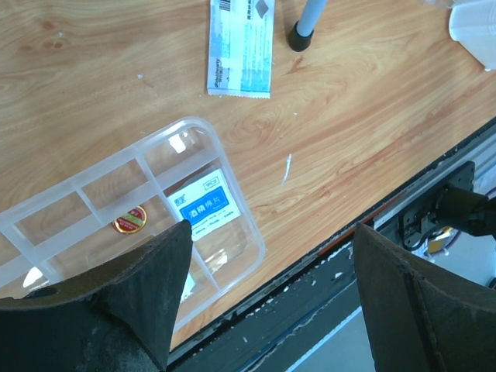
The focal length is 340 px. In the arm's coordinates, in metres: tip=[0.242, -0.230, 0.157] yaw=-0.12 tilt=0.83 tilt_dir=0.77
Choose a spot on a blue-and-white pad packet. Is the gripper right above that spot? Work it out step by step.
Blue-and-white pad packet: at (242, 17)
Spot straight below the gripper: (169, 169)
Offset right in the picture ≈ 0.067 m
Offset up in the picture ≈ 0.117 m
Picture right, in the arm's axes = (cos(yaw), sin(yaw)) = (cos(-0.12), sin(-0.12)) = (0.993, -0.120)
Picture up, in the arm's axes = (-sin(yaw), cos(yaw)) = (0.120, 0.993)
Move = offset right × picture right + offset up × picture up = 0.067 × (0.993, -0.120) + 0.117 × (0.120, 0.993) = (0.081, 0.108) m
Goal = tip + move = (0.242, -0.230) + (0.081, 0.108) = (0.323, -0.122) m
Length of the move = √(0.081² + 0.108²) = 0.135 m
Lined up (within 0.02 m)? 0.135 ≥ 0.02, so no
